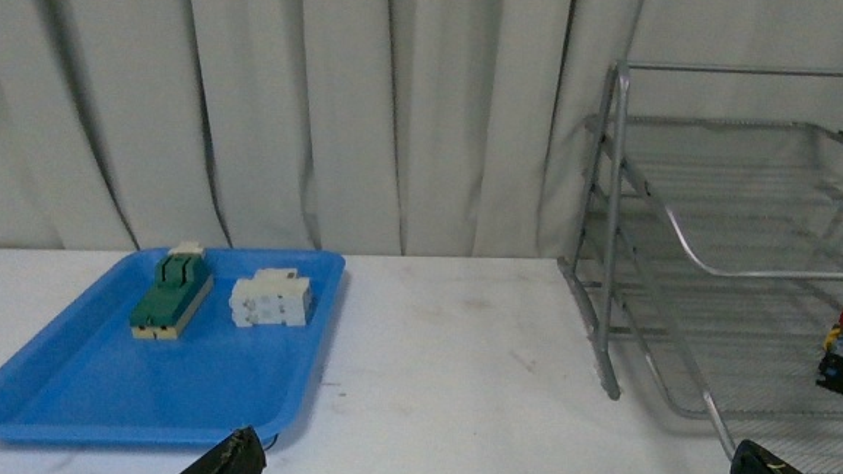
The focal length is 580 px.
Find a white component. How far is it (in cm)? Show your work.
Location: (274, 296)
Edges: (231, 298), (311, 296)
Span in the image = √((311 − 231)² + (298 − 296)²) = 80 px
Physical span ≈ 8.2 cm
Depth = focal length × physical span / span in the image = 580 × 8.2 / 80 = 59.5 cm
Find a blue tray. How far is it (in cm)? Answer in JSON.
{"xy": [86, 384], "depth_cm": 52.7}
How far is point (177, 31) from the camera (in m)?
0.60
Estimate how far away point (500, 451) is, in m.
0.47
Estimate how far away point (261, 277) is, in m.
0.63
